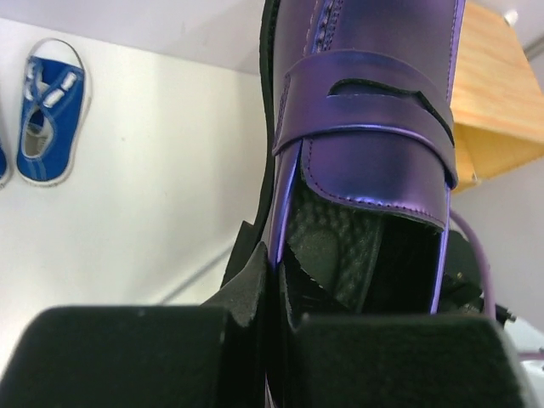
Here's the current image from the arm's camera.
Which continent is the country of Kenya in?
Kenya is in Africa.
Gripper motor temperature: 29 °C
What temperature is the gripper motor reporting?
29 °C
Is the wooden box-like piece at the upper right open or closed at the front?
Its front looks open.
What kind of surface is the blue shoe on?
A plain white surface
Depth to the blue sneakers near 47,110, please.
about 47.7cm
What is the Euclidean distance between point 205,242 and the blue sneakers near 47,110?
about 30.6cm
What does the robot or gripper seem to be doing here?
It seems to be picking up or moving a shiny purple item with a strap across it.
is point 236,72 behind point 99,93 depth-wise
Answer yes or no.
yes
